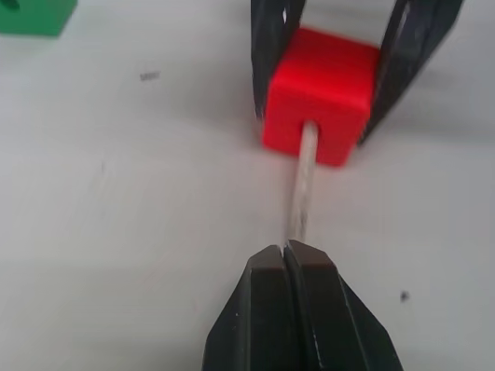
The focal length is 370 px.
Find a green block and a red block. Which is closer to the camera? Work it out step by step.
Green block: at (9, 16), depth: about 14.6 cm
Red block: at (322, 84), depth: about 10.5 cm
Depths: 10.5 < 14.6
Closer to the camera: red block
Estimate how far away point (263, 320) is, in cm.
6.4
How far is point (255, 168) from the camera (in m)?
0.122
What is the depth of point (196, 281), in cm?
10.1
